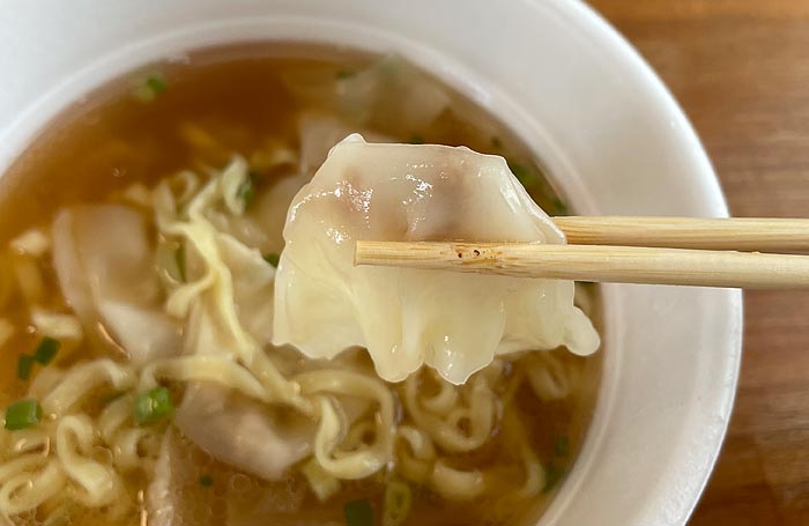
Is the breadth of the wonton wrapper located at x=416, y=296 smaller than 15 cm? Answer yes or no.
Yes
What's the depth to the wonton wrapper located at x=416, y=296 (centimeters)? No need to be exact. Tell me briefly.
It's roughly 22 cm from the lens.
